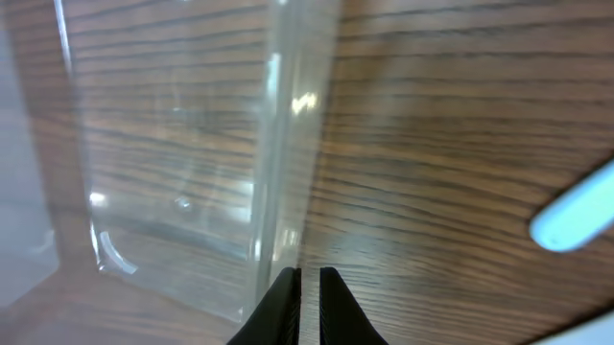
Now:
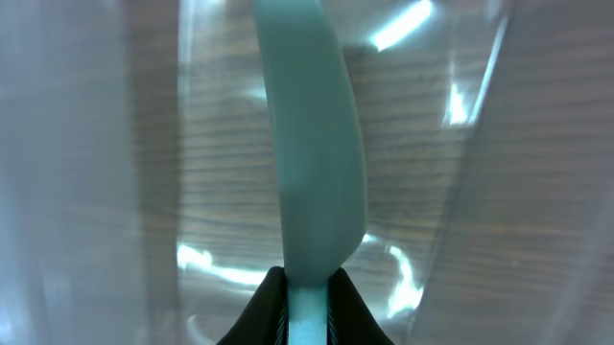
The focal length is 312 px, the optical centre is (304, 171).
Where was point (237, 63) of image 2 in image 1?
out of view
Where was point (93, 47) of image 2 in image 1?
out of view
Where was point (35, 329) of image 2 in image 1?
out of view
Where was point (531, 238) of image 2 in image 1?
[385, 165]
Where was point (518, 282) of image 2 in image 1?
[376, 218]
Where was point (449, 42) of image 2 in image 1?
out of view
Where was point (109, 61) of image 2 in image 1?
out of view
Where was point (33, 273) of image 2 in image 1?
out of view
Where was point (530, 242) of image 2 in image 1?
[384, 171]
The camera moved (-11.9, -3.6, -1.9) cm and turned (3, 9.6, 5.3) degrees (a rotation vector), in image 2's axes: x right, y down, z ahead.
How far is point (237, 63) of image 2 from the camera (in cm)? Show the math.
In image 1: out of view, so can't triangulate
Depth: about 16.7 cm
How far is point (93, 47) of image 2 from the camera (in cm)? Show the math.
In image 1: out of view, so can't triangulate
Depth: about 17.2 cm
